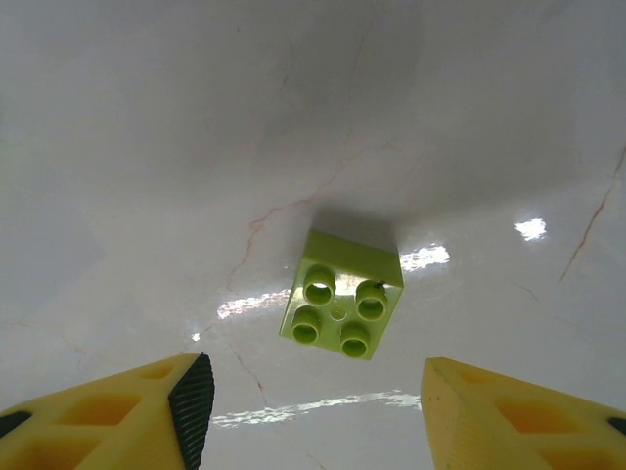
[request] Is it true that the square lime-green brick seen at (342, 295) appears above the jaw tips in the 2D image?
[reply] Yes
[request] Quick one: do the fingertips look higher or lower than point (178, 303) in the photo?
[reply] Lower
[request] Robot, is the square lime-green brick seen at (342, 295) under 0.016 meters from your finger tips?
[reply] No
